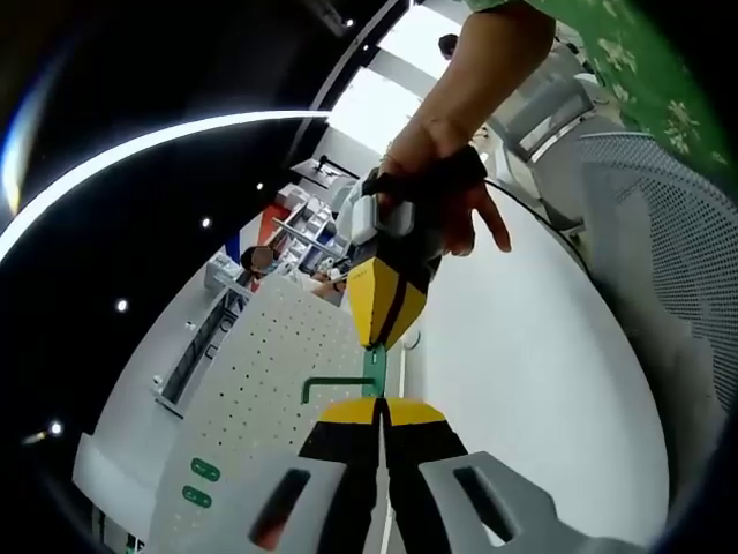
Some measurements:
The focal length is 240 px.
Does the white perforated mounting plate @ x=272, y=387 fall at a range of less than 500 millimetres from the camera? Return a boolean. True
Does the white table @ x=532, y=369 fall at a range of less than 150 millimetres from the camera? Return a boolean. False
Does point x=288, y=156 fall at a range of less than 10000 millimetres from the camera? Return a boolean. True
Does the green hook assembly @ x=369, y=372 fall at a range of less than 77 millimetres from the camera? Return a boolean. False
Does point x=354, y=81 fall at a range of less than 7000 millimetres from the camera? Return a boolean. True
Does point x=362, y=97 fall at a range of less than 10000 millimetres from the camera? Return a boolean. True
